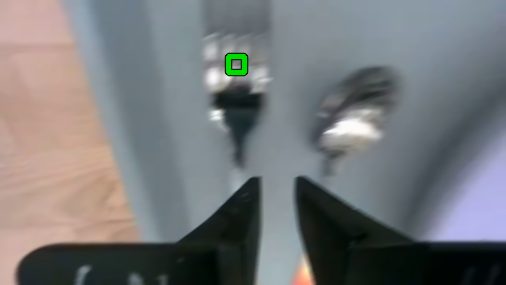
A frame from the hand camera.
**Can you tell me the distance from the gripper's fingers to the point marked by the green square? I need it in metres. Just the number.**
0.061

